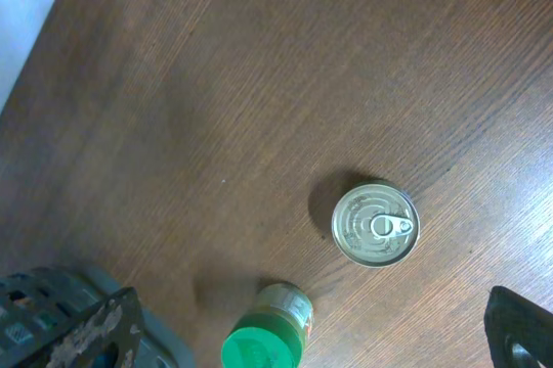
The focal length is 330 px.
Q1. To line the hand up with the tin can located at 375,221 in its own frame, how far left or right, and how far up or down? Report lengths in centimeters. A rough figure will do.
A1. right 5, then down 8

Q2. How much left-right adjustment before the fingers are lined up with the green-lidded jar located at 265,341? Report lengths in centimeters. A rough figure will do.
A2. left 4

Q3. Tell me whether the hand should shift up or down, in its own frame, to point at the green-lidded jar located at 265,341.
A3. down

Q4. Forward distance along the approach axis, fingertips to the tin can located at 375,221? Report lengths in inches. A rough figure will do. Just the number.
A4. 7

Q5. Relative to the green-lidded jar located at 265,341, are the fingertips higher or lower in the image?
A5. higher

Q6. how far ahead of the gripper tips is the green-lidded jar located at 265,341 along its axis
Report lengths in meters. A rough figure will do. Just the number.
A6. 0.12

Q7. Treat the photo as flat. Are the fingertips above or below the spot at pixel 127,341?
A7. above

